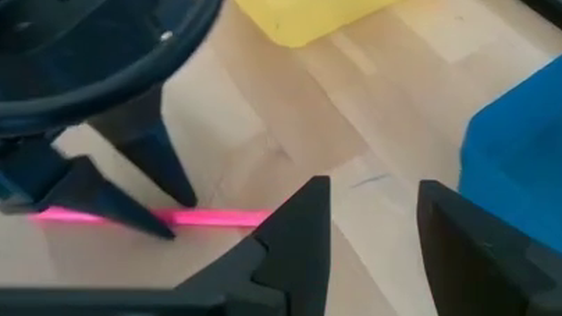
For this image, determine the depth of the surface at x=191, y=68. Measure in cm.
33.0 cm.
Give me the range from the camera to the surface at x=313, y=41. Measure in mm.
339 mm.
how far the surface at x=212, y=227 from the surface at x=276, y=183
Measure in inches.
1.7 in.
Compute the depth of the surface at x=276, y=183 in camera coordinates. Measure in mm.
271 mm.
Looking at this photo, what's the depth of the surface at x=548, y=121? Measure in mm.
280 mm.
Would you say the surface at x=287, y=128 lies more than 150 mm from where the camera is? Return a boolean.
True
